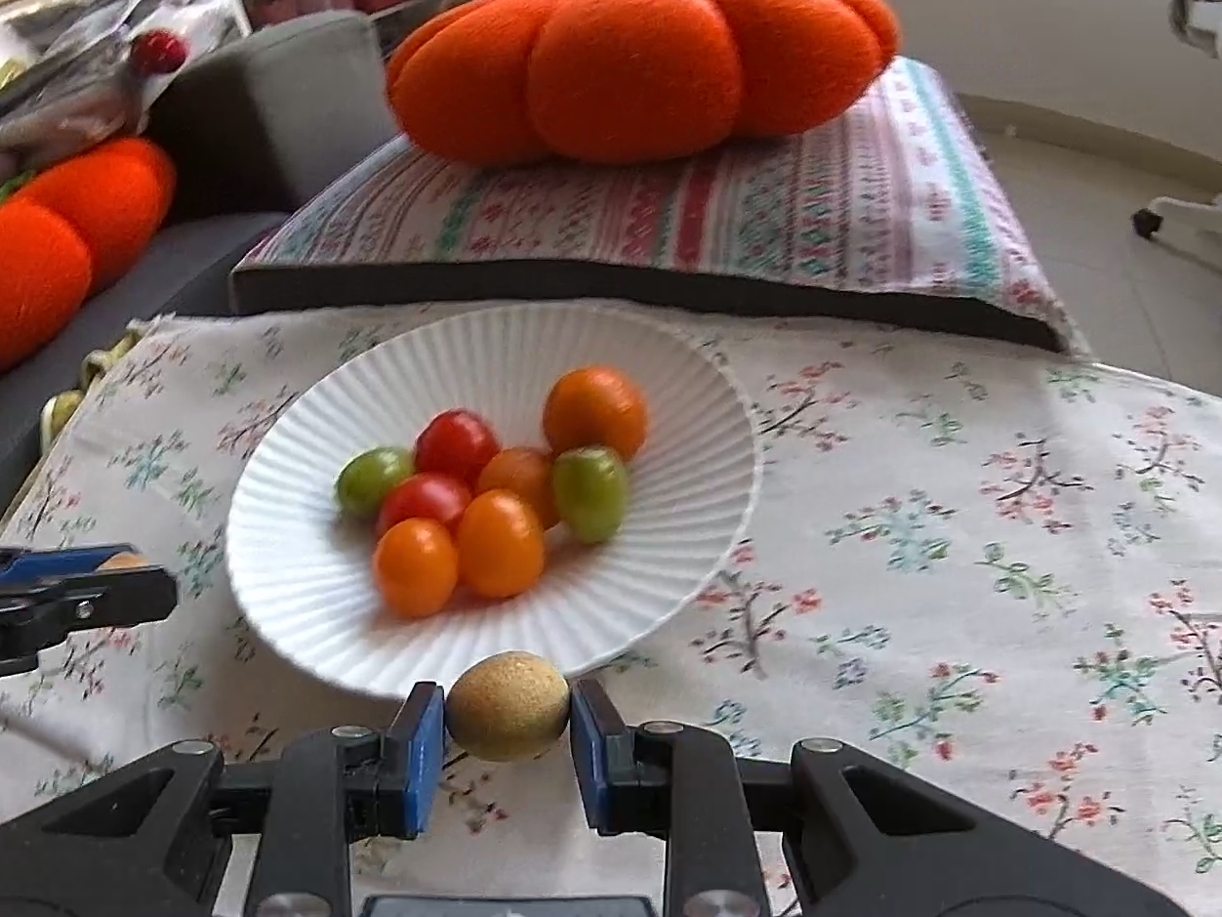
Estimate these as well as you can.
Which horizontal direction must the white ribbed plate at [297, 560] itself travel to be centred in the picture? right
On the image's horizontal axis, does the white ribbed plate at [297, 560] fall left or right of the orange cherry tomato at [498, 533]? left
in the frame, does the white ribbed plate at [297, 560] sit left or right of the orange pumpkin pillow at [617, 62]? left
To get to the orange cherry tomato at [498, 533], does the orange pumpkin pillow at [617, 62] need to travel up or down in the frame? down
In the wrist camera's frame, what's the left/right, up/down and forward/back translation from the green tomato at [590, 480] to the white ribbed plate at [297, 560]? 4.4 in to the left / 1.2 in down / 0.8 in forward
Does the green tomato at [590, 480] measure more than 1.5 in in width? (yes/no) no
